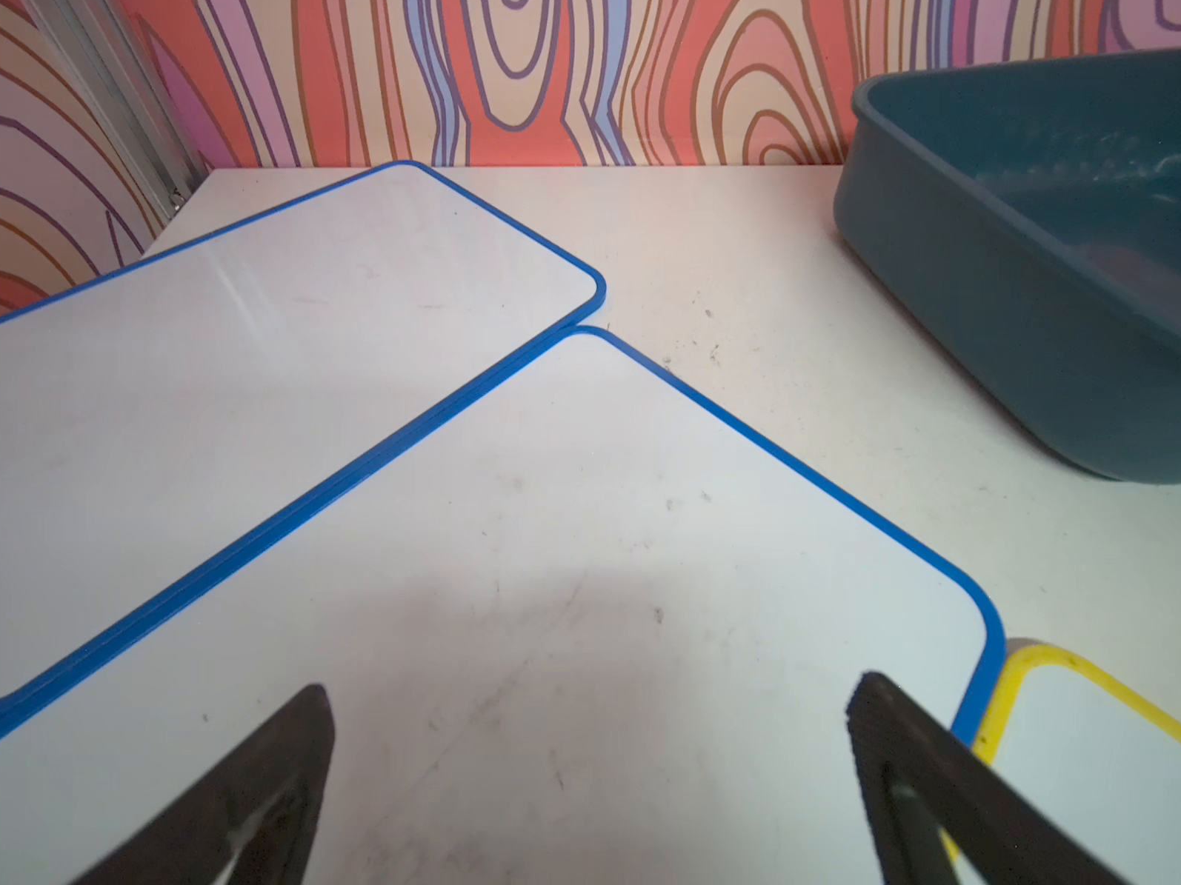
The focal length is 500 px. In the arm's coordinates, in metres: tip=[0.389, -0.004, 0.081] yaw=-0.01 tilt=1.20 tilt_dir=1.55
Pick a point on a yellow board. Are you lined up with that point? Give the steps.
Yellow board: pixel (1107, 752)
Going straight down, the gripper lands at: (565, 780)
Offset right in the picture ≈ 0.162 m
Offset up in the picture ≈ 0.007 m
Picture right, in the arm's axes = (cos(yaw), sin(yaw)) = (cos(-0.01), sin(-0.01)) = (1.000, -0.010)
Picture up, in the arm's axes = (-sin(yaw), cos(yaw)) = (0.010, 1.000)
Move = offset right × picture right + offset up × picture up = 0.162 × (1.000, -0.010) + 0.007 × (0.010, 1.000) = (0.162, 0.005) m
New position = tip + move = (0.389, -0.004) + (0.162, 0.005) = (0.551, 0.001) m
Distance to move = √(0.162² + 0.005²) = 0.162 m
Lined up (within 0.02 m)? 0.162 ≥ 0.02, so no
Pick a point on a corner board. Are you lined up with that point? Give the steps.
Corner board: pixel (206, 395)
Going straight down, the gripper lands at: (565, 780)
Offset right in the picture ≈ -0.164 m
Offset up in the picture ≈ 0.137 m
Picture right, in the arm's axes = (cos(yaw), sin(yaw)) = (cos(-0.01), sin(-0.01)) = (1.000, -0.010)
Picture up, in the arm's axes = (-sin(yaw), cos(yaw)) = (0.010, 1.000)
Move = offset right × picture right + offset up × picture up = -0.164 × (1.000, -0.010) + 0.137 × (0.010, 1.000) = (-0.163, 0.139) m
New position = tip + move = (0.389, -0.004) + (-0.163, 0.139) = (0.226, 0.135) m
Distance to move = √((-0.163)² + 0.139²) = 0.214 m
Lined up (within 0.02 m)? 0.214 ≥ 0.02, so no
